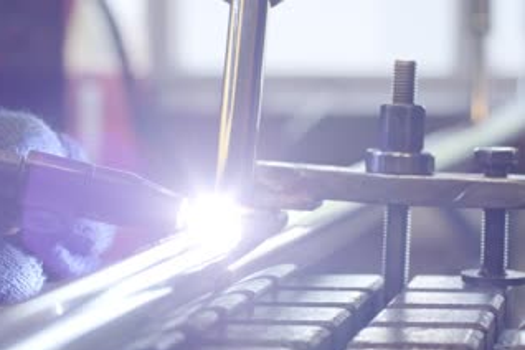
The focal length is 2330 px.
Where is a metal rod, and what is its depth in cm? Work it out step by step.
Location: (395, 248)
Endpoints: (395, 294), (397, 205)
Size in the image = sqrt((397 - 395)**2 + (294 - 205)**2) = 89 px
Real size ~ 4.5 cm
Distance from the camera = focal length * real size / size in the image = 2330 * 4.5 / 89 = 117.8 cm
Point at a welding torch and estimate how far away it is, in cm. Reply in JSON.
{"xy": [53, 193], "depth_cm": 108.7}
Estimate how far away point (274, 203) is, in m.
1.193
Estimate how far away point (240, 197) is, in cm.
115.5
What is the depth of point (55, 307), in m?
0.915
